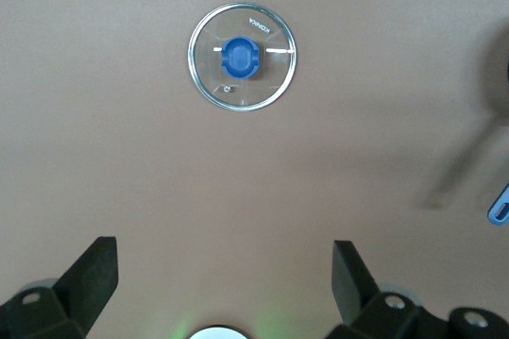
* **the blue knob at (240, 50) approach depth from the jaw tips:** 15.1 in
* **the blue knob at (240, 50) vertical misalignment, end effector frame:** up by 5.3 in
